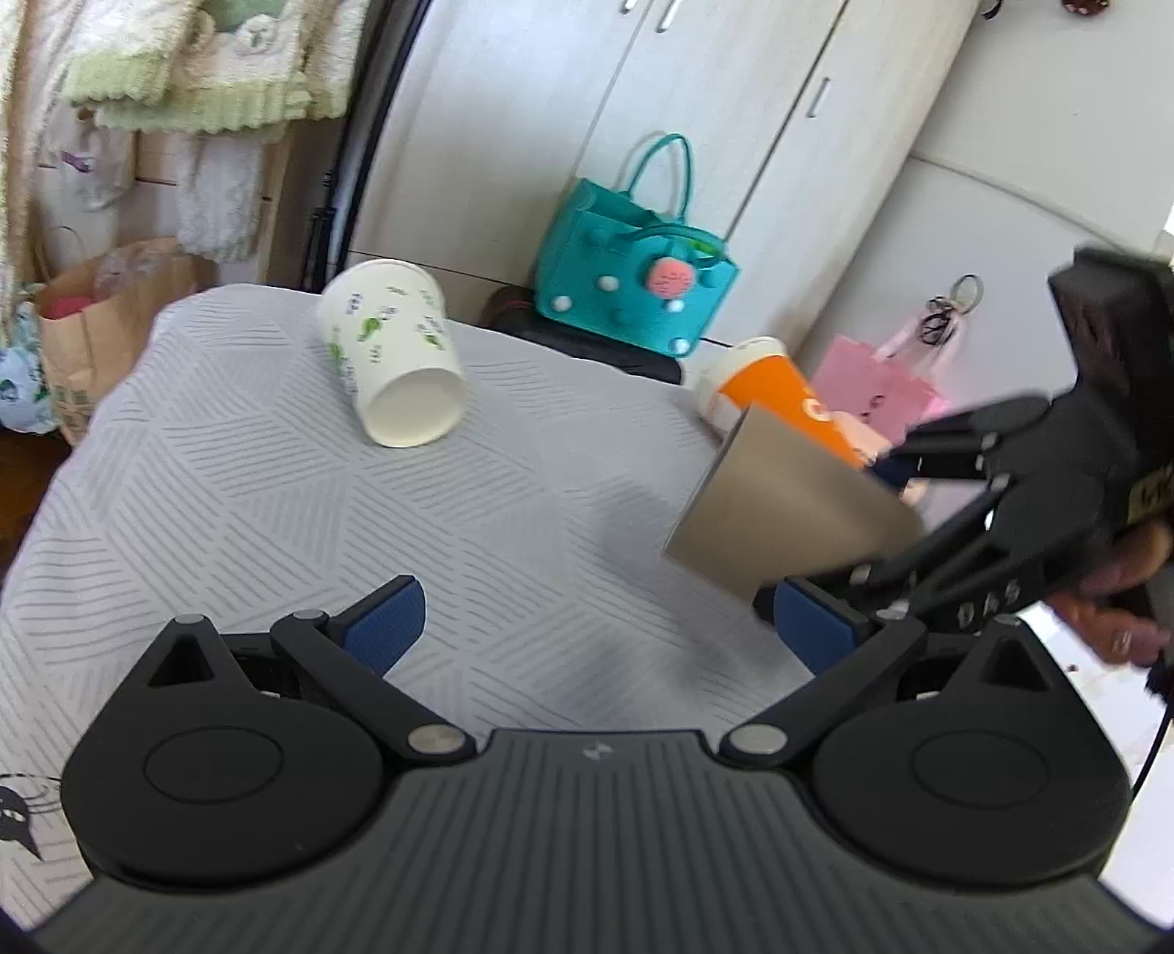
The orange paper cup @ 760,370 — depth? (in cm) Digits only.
37.2

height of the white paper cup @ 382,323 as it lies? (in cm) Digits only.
6.2

